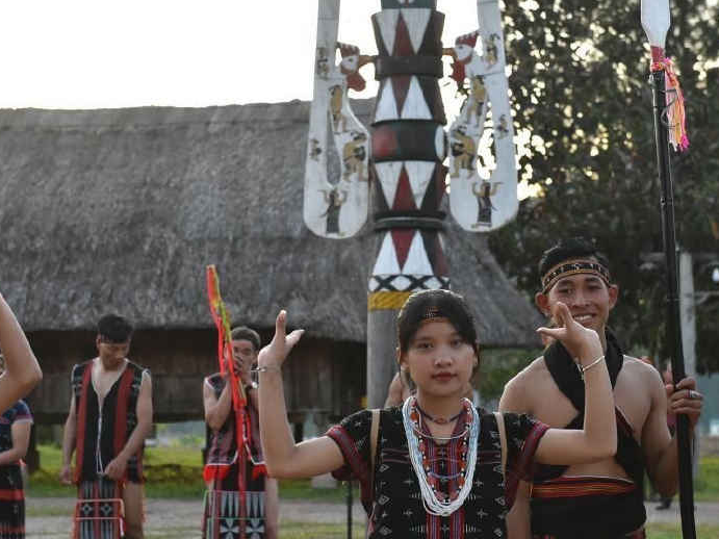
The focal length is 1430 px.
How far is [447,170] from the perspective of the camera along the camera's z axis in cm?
793

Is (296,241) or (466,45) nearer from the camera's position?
(466,45)

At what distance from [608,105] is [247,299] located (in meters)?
6.42

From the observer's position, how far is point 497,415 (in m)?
3.81

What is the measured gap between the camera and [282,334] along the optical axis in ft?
11.8

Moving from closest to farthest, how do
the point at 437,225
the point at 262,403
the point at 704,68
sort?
the point at 262,403, the point at 437,225, the point at 704,68

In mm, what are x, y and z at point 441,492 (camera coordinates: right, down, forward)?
(210, 571, 3645)

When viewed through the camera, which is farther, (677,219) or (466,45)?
(677,219)

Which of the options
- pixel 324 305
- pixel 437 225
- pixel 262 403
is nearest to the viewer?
pixel 262 403

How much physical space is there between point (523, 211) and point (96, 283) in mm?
6943

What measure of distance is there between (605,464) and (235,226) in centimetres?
1660

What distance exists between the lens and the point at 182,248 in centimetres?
2059

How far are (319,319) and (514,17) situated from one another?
21.8ft

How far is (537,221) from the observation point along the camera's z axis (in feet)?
73.4

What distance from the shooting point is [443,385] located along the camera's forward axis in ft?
12.1

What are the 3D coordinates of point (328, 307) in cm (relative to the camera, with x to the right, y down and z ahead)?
(-42, 51, 1914)

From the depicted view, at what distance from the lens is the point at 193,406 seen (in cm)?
1976

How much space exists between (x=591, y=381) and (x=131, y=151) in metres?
19.5

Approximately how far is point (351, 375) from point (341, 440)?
16810mm

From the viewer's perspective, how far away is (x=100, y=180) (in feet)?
72.5

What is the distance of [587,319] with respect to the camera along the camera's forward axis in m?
4.45

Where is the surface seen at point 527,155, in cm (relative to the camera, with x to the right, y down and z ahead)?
(265, -180, 2253)
